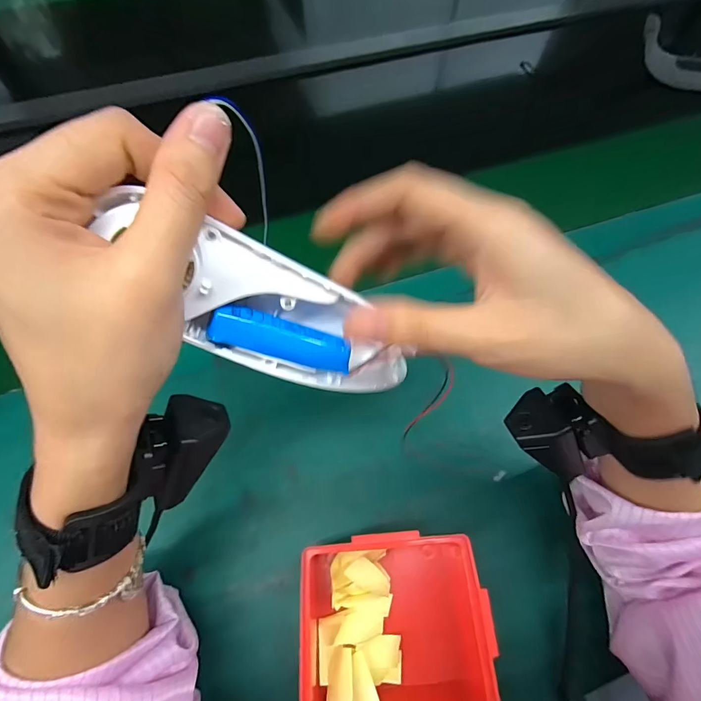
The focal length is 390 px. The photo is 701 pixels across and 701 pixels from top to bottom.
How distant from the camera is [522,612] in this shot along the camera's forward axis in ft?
1.025

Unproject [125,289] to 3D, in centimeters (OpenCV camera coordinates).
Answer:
(-7.1, -1.9, 12.2)

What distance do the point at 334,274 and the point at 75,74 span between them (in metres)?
2.042

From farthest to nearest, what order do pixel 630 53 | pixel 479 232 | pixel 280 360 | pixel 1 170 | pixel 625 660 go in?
pixel 630 53
pixel 625 660
pixel 280 360
pixel 479 232
pixel 1 170

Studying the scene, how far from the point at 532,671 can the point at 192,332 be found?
14.01 inches

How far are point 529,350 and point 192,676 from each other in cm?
28.1

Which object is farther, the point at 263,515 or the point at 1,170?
the point at 263,515

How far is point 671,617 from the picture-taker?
0.732 ft

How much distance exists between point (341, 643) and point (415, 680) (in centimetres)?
6.0

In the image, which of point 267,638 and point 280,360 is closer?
point 280,360

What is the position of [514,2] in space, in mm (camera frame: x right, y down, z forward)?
(559, -1182, 1293)

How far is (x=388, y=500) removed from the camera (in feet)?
1.171

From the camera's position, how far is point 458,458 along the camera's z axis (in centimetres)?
35.6

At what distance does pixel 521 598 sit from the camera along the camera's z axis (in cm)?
31.4

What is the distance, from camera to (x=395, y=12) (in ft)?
4.441

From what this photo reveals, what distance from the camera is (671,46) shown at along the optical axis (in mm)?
1203

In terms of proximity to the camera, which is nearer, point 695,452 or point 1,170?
point 1,170

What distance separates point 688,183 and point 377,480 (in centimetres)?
68.1

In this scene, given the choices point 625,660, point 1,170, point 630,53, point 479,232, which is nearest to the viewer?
point 1,170

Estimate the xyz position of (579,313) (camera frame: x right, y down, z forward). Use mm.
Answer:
(87, -14, 145)

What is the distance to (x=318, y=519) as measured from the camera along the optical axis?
348mm

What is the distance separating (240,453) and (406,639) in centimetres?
20.4

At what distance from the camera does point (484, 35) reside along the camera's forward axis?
68.3 centimetres
